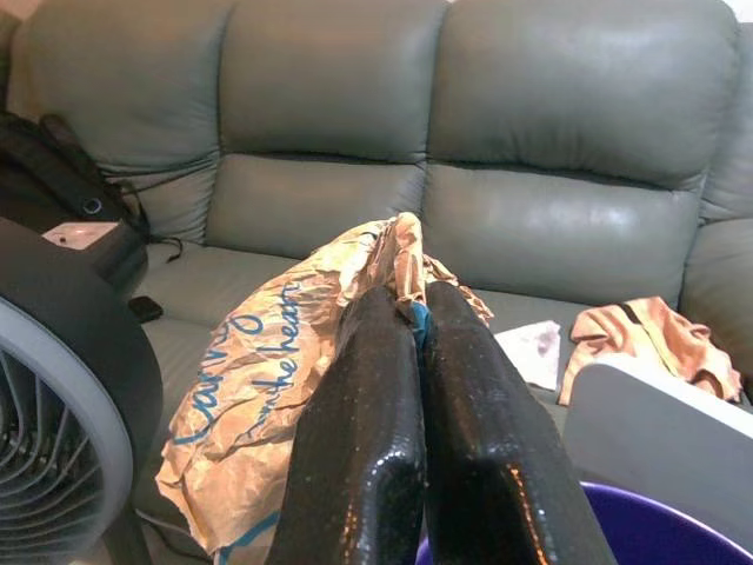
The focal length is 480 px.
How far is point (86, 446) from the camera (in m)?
0.278
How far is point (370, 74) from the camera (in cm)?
99.3
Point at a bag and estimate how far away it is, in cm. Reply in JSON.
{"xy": [224, 473], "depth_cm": 9.9}
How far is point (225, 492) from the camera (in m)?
0.096
